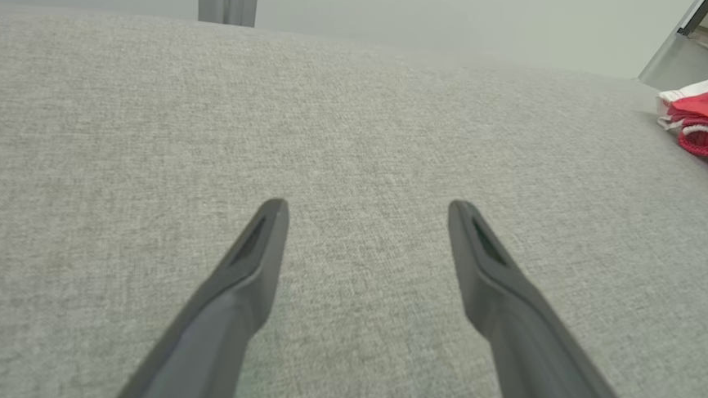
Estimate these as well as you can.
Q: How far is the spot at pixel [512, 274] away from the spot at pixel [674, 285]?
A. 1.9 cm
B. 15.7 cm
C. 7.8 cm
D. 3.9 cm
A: B.
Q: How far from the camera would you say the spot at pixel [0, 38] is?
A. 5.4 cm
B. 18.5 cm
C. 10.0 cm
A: B.
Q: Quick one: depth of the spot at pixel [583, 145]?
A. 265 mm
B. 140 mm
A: A.
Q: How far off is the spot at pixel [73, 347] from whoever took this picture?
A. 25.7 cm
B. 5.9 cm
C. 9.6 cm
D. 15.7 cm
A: C.
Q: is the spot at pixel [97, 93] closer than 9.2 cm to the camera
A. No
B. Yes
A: A.
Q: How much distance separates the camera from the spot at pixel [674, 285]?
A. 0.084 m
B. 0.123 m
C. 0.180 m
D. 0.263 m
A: C.
